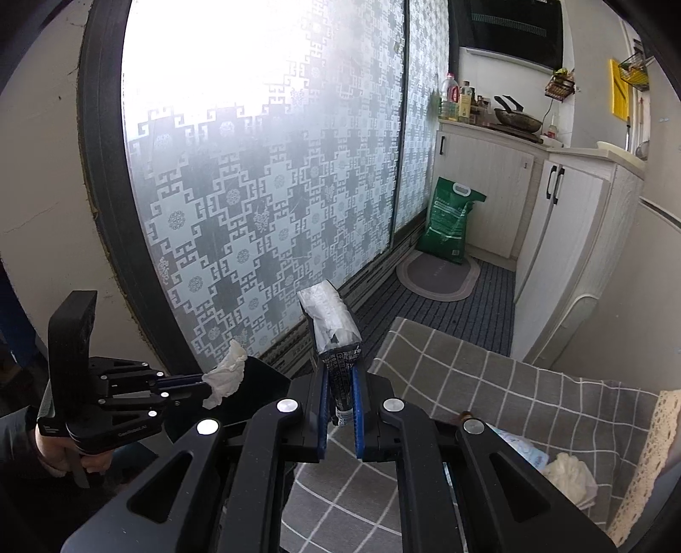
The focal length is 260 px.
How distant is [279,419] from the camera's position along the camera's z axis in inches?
2.80

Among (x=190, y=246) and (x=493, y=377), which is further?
(x=190, y=246)

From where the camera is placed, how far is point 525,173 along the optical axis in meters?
0.95

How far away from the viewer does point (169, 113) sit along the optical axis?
0.783 feet

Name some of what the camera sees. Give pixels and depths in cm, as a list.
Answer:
- cloth (489,383): 20.7 cm
- black snack bag (333,342): 10.5 cm

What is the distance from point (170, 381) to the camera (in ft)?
0.64

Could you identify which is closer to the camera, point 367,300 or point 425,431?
point 425,431

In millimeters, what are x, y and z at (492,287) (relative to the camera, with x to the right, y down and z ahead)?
(743, 3, 1118)

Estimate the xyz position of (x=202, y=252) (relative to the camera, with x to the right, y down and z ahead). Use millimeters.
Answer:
(-225, -58, 386)

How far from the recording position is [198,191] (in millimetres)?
337

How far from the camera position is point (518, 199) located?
3.427 ft

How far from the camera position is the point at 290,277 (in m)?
0.61

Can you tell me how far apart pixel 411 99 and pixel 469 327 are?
98.1 cm

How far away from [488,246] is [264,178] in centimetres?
127.4

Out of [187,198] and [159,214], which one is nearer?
[159,214]

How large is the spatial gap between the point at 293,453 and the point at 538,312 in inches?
29.93

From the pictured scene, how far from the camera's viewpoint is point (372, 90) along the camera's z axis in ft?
1.94

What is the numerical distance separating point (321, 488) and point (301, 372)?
62.9cm
